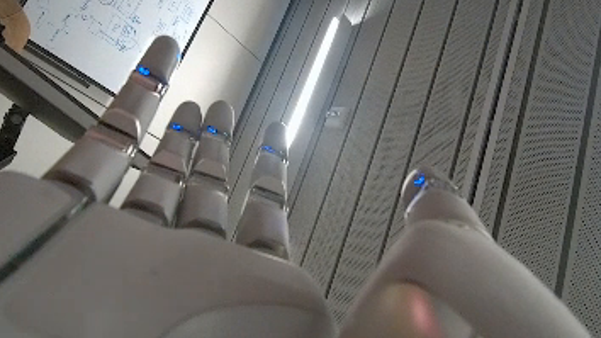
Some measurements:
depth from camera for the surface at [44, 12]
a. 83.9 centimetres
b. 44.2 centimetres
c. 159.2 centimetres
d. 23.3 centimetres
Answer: c
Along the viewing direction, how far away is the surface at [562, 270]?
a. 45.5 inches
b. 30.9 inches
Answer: a
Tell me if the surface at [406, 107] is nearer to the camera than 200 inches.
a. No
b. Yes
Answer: b
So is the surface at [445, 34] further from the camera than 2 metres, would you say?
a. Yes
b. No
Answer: b
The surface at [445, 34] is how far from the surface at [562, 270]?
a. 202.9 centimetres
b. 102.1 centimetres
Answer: b
